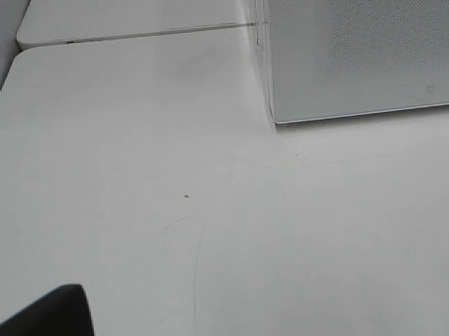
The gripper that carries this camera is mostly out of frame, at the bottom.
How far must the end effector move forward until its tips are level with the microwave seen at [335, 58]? 14.5 inches ahead.
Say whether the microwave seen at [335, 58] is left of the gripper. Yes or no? no
